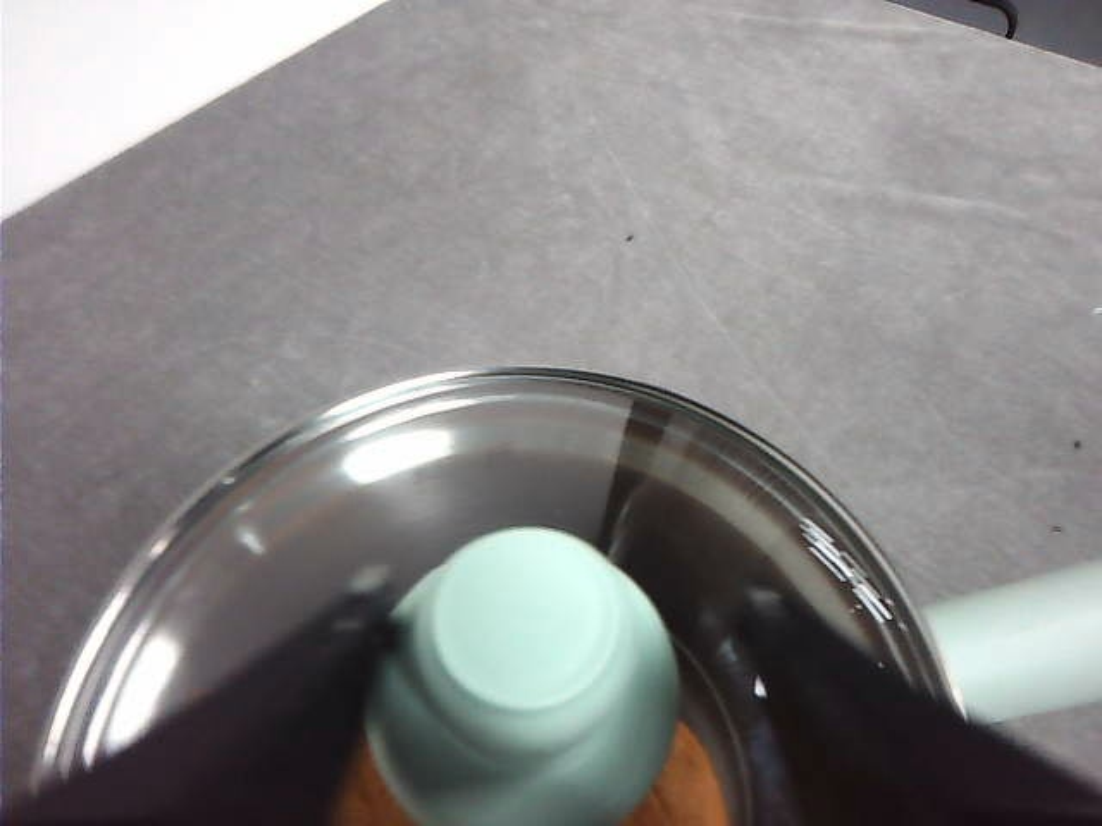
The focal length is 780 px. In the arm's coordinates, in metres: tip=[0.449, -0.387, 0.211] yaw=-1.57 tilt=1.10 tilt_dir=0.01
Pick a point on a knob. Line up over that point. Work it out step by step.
Knob: at (526, 663)
Spot straight below the gripper: (570, 601)
Error right in the picture: about -0.005 m
Error up in the picture: about -0.017 m
Picture right, in the arm's axes = (cos(yaw), sin(yaw)) = (cos(-1.57), sin(-1.57)) = (0.001, -1.000)
Picture up, in the arm's axes = (-sin(yaw), cos(yaw)) = (1.000, 0.001)
Move = error right * picture right + error up * picture up = -0.005 * (0.001, -1.000) + (-0.017) * (1.000, 0.001) = (-0.017, 0.005) m
New position = tip + move = (0.449, -0.387) + (-0.017, 0.005) = (0.432, -0.382) m
Distance to move = sqrt((-0.017)^2 + 0.005^2) = 0.018 m
Lined up before moving (within 0.02 m)? 0.018 < 0.02, so yes
